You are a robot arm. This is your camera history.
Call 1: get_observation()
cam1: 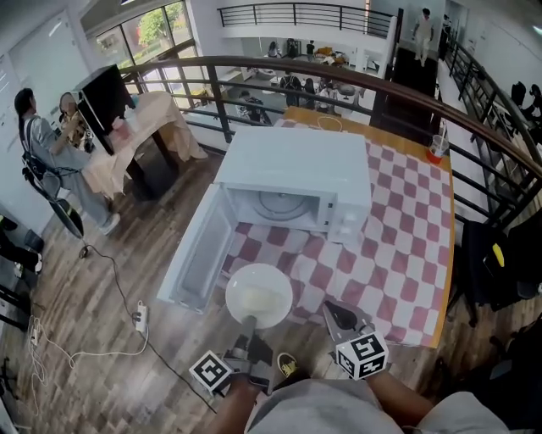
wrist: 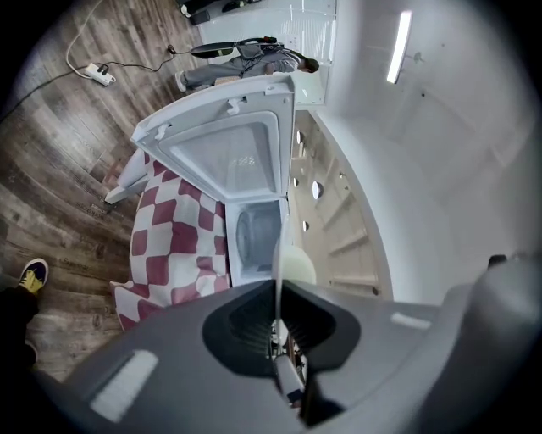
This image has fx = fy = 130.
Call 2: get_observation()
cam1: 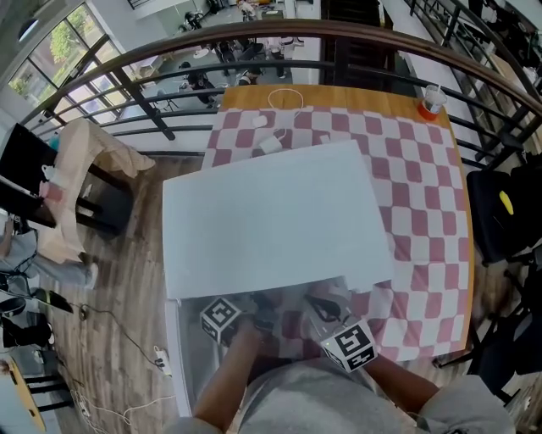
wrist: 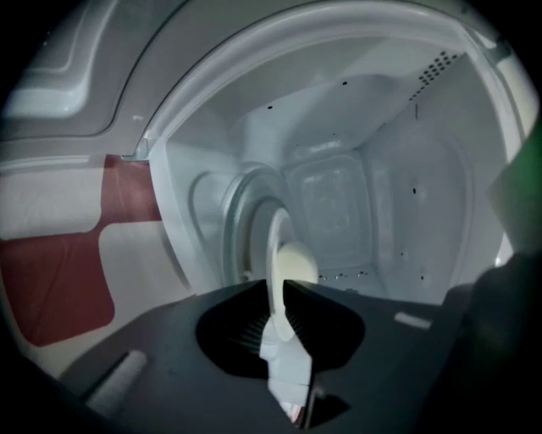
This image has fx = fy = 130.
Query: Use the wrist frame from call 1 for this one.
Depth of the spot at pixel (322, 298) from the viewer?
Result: Close to 0.07 m.
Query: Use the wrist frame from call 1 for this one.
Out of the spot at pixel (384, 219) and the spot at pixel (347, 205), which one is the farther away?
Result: The spot at pixel (347, 205) is the more distant one.
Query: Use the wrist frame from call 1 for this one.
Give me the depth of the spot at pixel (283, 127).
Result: 0.17 m from the camera.
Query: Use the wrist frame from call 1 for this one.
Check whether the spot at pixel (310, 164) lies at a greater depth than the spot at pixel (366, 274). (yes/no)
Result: yes
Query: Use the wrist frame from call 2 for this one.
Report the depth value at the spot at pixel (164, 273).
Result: That's 0.09 m.
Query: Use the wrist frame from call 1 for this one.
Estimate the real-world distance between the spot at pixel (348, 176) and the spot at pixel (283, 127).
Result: About 2.07 m.
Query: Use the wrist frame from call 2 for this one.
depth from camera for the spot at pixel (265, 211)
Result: That's 0.16 m.
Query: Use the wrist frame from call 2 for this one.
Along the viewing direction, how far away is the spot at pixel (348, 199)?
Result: 0.26 m from the camera.
